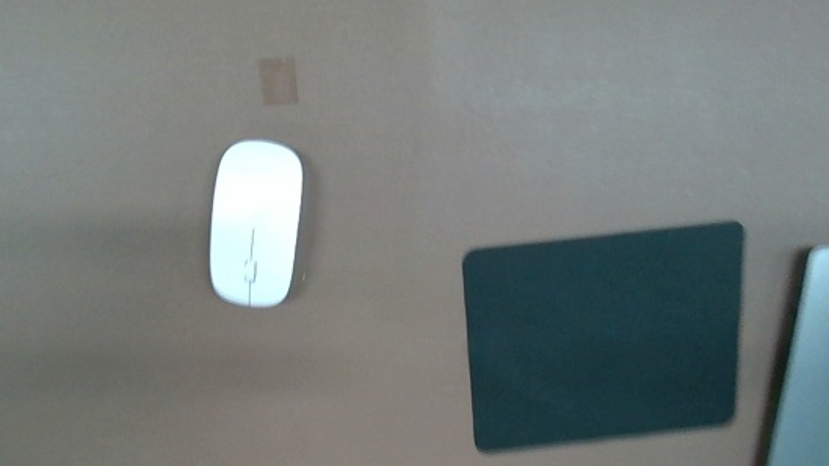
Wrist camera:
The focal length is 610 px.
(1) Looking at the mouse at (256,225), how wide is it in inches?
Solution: 2.3 in.
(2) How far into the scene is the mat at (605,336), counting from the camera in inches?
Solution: 18.0 in.
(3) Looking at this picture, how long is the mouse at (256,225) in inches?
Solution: 4.5 in.
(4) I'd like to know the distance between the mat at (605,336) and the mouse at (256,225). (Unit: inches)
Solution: 10.6 in.
